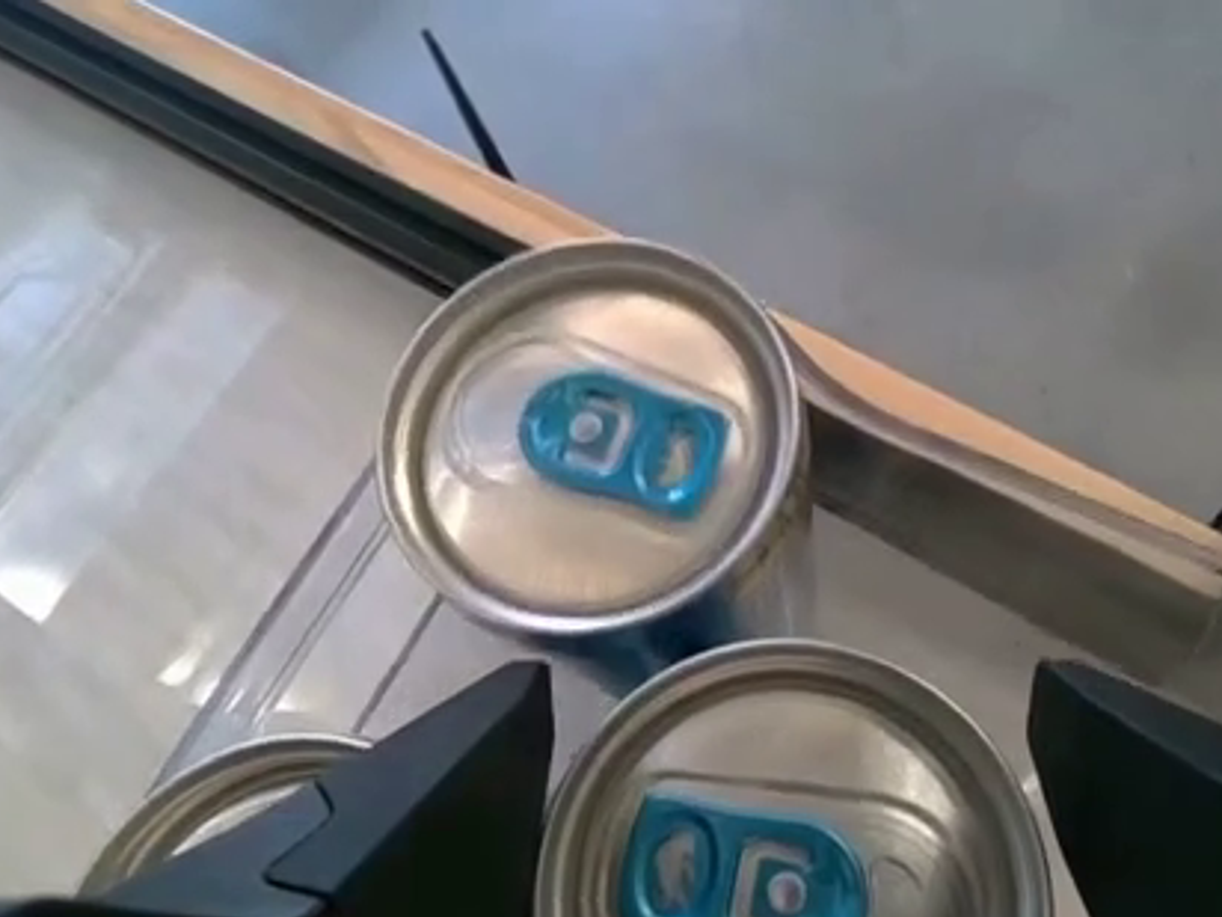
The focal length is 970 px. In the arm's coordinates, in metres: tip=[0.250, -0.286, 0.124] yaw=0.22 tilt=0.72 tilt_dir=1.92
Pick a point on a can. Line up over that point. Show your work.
Can: at (591, 431)
Where the gripper would land: (803, 699)
Gap right in the picture: about -0.023 m
Gap up in the picture: about 0.030 m
Picture right, in the arm's axes = (cos(yaw), sin(yaw)) = (cos(0.22), sin(0.22)) = (0.976, 0.218)
Picture up, in the arm's axes = (-sin(yaw), cos(yaw)) = (-0.218, 0.976)
Move = gap right * picture right + gap up * picture up = -0.023 * (0.976, 0.218) + 0.030 * (-0.218, 0.976) = (-0.029, 0.024) m
Target = tip + move = (0.250, -0.286) + (-0.029, 0.024) = (0.221, -0.262) m
Length of the move = sqrt((-0.029)^2 + 0.024^2) = 0.038 m
Lined up before moving (within 0.02 m)? 0.038 >= 0.02, so no
